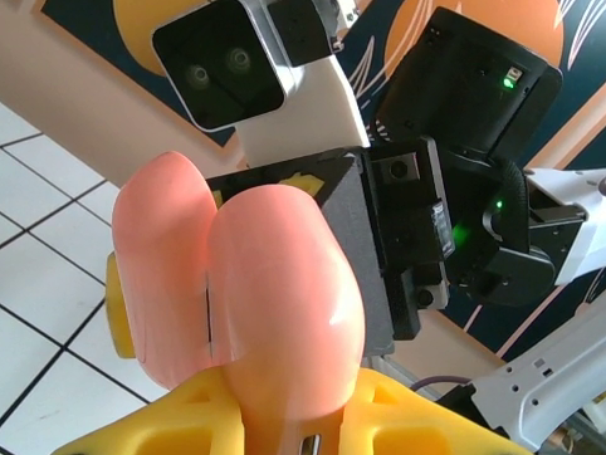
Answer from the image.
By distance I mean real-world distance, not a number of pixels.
Q: Give an estimate of the distance between the spot at pixel (x=332, y=195) and the spot at pixel (x=460, y=123). No need to be exact.
A: ~11 cm
Q: The spot at pixel (x=485, y=345) and the spot at pixel (x=460, y=123): which is further from the camera?
A: the spot at pixel (x=485, y=345)
Q: how far away is the spot at pixel (x=548, y=332) from the camera in this shot
No need to be exact.
A: ~78 cm
Q: What depth would a depth sensor at the camera report for the spot at pixel (x=332, y=195)? No need to be exact.
A: ~13 cm
Q: Give the 3D distance separating the spot at pixel (x=346, y=172) and the spot at pixel (x=548, y=332). No need to be exact.
A: ~76 cm
Q: Find the distance between the spot at pixel (x=346, y=172) and the camera. No need to be exact.
A: ~14 cm
Q: Estimate the true distance between the spot at pixel (x=485, y=345) and the spot at pixel (x=346, y=169). No need to be exact.
A: ~73 cm
Q: which of the spot at pixel (x=22, y=436) and the spot at pixel (x=346, y=169) does the camera see from farther away
A: the spot at pixel (x=22, y=436)
